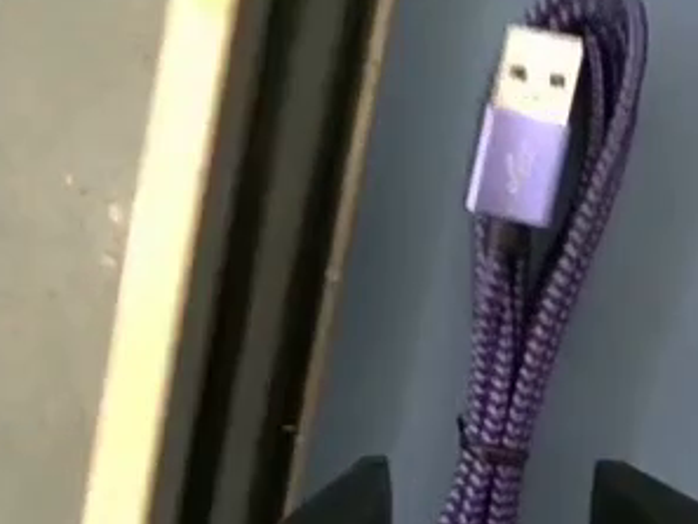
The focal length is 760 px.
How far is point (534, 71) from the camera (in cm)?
13.4
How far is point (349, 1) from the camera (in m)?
0.157
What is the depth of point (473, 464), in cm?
14.1
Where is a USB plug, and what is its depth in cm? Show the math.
Location: (525, 125)
Opposite edges: (505, 220), (548, 32)
Size in the image = √((548 − 505)² + (220 − 32)²) = 193 px
Real size ≈ 3.5 cm
Distance from the camera = focal length × real size / size in the image = 760 × 3.5 / 193 = 13.8 cm
